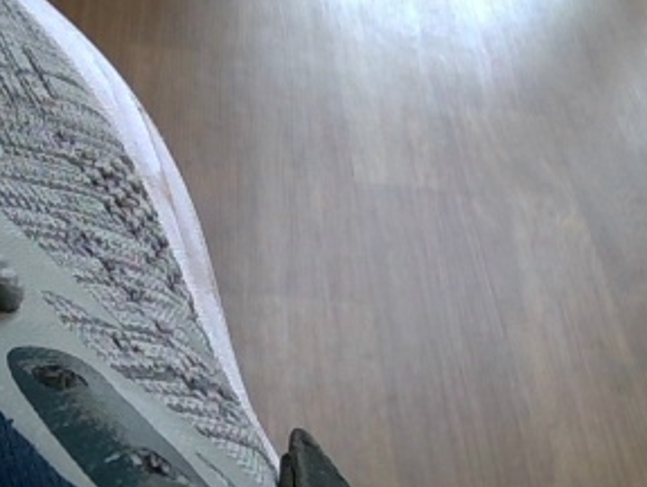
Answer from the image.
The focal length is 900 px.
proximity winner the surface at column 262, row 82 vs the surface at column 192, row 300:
The surface at column 192, row 300.
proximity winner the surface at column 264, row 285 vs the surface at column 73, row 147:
The surface at column 73, row 147.
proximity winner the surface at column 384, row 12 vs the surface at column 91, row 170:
The surface at column 91, row 170.
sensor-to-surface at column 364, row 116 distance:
90.0 cm.
